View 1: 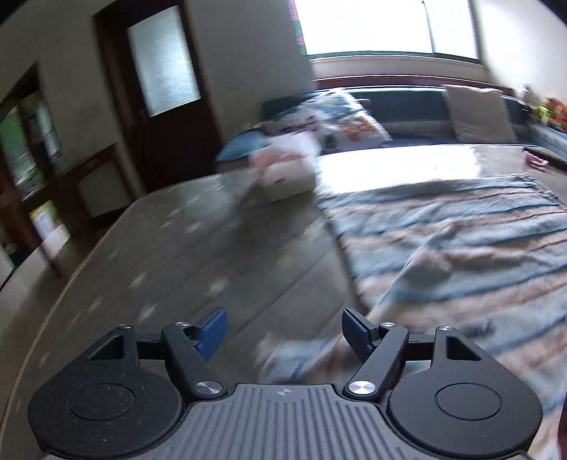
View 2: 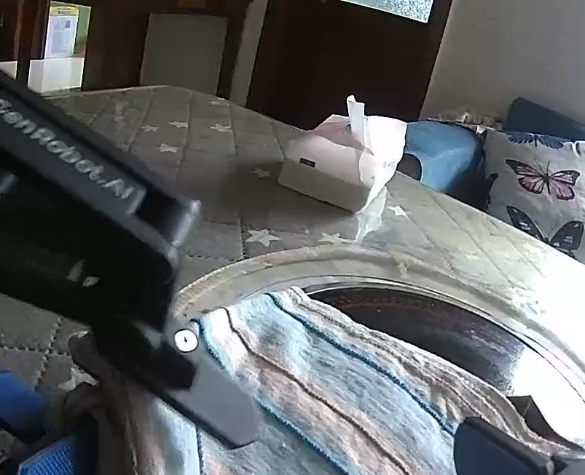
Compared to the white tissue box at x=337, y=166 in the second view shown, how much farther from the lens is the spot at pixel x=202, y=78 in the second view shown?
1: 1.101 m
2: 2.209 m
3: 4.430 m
2
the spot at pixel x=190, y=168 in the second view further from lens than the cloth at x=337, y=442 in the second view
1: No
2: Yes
2
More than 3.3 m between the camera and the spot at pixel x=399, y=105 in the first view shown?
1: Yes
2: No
2
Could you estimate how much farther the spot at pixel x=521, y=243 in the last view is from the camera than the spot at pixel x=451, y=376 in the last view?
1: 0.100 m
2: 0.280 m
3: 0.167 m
2
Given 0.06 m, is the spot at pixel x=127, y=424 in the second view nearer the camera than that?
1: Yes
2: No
2
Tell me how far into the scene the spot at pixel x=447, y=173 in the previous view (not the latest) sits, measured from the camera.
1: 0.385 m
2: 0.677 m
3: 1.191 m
1
